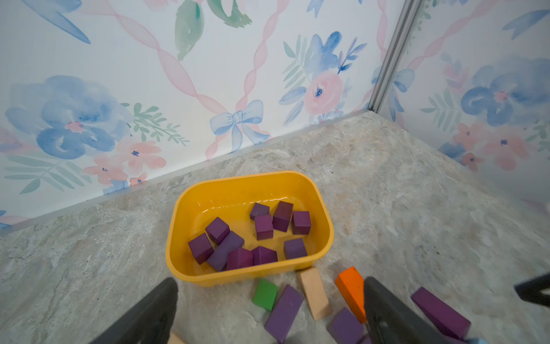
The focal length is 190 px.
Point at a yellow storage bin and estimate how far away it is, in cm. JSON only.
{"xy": [226, 197], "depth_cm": 37.5}
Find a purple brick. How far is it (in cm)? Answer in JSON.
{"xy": [281, 318], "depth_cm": 25.7}
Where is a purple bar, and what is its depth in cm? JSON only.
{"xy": [283, 211], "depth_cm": 35.8}
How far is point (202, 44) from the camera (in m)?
0.360
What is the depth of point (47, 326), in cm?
26.2
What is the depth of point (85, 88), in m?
0.318
